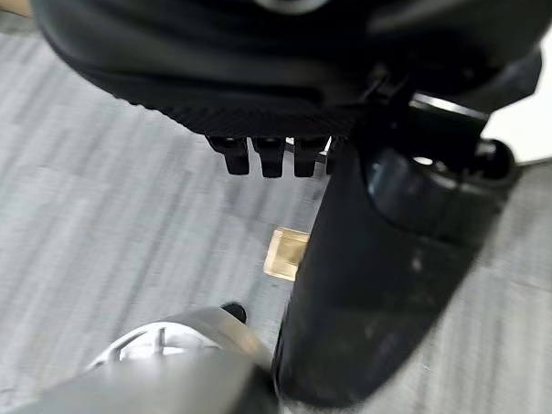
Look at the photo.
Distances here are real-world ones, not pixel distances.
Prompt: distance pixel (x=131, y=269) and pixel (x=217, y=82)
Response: That's roughly 76 cm.

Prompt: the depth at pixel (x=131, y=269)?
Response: It's 71 cm away.

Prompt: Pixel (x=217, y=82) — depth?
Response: Around 5 cm.

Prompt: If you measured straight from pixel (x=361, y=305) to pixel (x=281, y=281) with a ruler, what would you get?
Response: Looks like 58 cm.

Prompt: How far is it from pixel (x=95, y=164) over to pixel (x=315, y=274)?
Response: It comes to 85 cm.

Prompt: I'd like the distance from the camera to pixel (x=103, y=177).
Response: Approximately 74 cm.

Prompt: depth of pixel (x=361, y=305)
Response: I'd say 6 cm.

